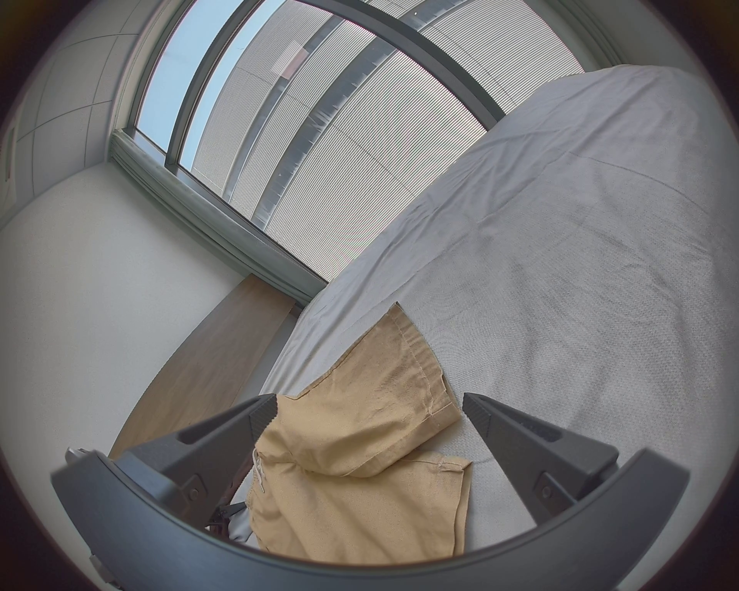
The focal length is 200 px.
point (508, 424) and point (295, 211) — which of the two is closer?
point (508, 424)

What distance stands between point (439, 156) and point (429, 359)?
106.6cm

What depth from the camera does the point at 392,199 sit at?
1028 mm

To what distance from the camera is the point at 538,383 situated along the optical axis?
108 mm

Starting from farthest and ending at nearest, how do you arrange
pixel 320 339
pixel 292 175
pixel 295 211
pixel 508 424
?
pixel 295 211 → pixel 292 175 → pixel 320 339 → pixel 508 424

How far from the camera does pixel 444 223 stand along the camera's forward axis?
41.5 cm

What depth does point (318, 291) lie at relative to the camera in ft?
4.353

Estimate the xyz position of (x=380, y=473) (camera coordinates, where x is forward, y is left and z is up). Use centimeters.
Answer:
(15.1, -1.1, -16.9)

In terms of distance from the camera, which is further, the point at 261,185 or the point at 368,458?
the point at 261,185

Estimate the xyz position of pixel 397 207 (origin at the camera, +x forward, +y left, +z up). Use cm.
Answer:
(104.5, -15.9, 49.0)

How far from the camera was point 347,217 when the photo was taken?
1117 millimetres

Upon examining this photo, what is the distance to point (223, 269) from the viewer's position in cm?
124.5

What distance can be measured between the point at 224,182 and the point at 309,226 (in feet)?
2.379

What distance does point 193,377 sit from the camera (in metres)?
0.715

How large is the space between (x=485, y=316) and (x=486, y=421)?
14.4 centimetres

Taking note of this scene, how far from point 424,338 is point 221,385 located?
3.389 feet

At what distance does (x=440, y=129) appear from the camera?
2.576 ft

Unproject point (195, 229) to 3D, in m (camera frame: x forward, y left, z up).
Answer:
(1.092, 1.225, 0.464)

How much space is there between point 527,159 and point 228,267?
1.682 metres

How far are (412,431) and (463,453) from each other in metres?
0.046

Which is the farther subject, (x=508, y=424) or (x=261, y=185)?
(x=261, y=185)

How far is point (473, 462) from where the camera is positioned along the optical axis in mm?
108

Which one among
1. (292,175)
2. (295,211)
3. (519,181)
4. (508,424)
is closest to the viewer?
(508,424)
